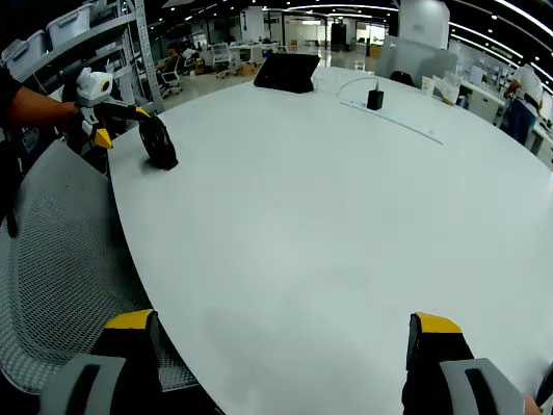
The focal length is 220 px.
Euclidean distance the surface at [379, 290] to the surface at [409, 143] (centimeters): 33.1
depth to the surface at [236, 332] (centimeters): 16.9
the surface at [379, 290] camera depth (centimeters): 18.6
d_depth(the surface at [208, 318], the surface at [432, 323]) (centimeters): 10.1
the surface at [390, 114] depth (centimeters): 47.2
the surface at [95, 231] z-depth (centimeters): 22.8
measured distance the surface at [432, 323] to the surface at [390, 114] (centimeters): 53.6
3D distance between the surface at [95, 231] and the surface at [236, 332] (centimeters): 23.7
